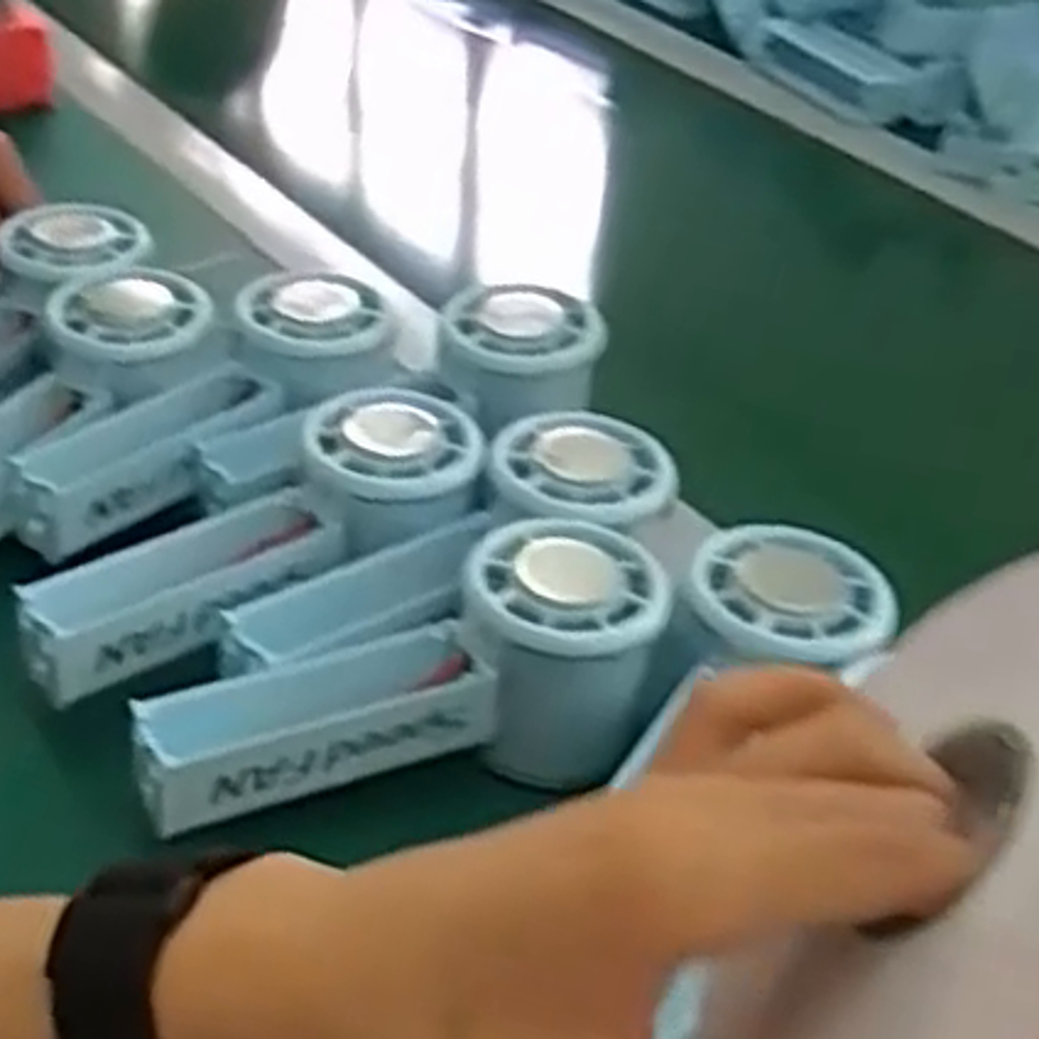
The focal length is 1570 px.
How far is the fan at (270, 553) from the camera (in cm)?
47.1
